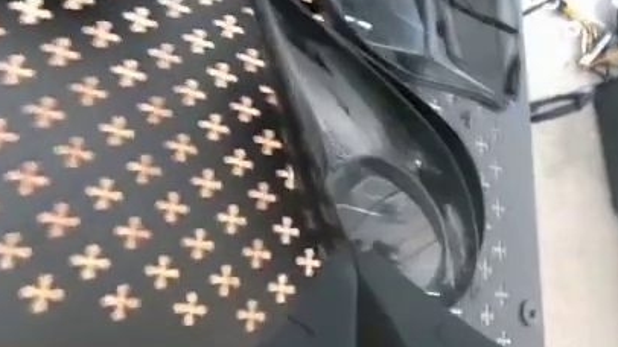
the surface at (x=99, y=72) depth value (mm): 120
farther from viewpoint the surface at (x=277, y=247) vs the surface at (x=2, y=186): surface at (x=277, y=247)
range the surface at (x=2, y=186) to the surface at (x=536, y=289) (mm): 176
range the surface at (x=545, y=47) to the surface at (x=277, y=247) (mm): 2237
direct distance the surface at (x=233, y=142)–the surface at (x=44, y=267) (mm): 55
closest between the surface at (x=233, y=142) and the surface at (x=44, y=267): surface at (x=44, y=267)
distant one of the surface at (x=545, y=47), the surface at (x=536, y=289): surface at (x=545, y=47)
